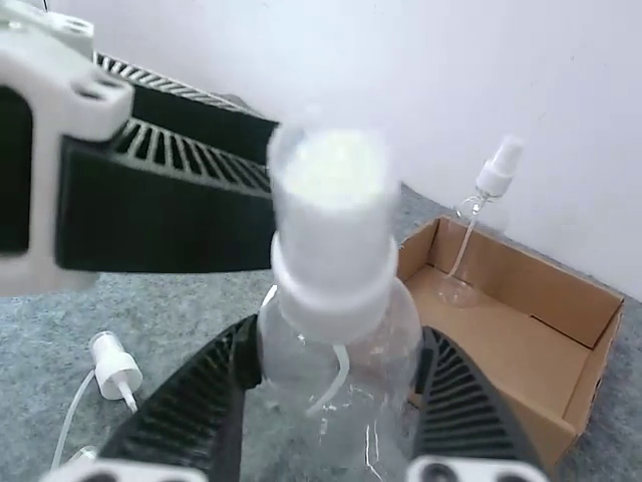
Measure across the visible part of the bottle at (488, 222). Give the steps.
True span ≈ 3.9 cm
Endpoints: (457, 216), (507, 226)
Apparent span = √((507 - 457)² + (226 - 216)²) = 51 px
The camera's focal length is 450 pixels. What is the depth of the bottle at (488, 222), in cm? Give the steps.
Distance = focal length × true span / apparent span = 450 × 3.9 / 51 = 34.4 cm
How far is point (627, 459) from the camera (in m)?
0.279
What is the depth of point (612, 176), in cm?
41.4
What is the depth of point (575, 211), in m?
0.448
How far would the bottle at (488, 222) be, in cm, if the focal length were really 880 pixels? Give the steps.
Distance = focal length × true span / apparent span = 880 × 3.9 / 51 = 67.3 cm
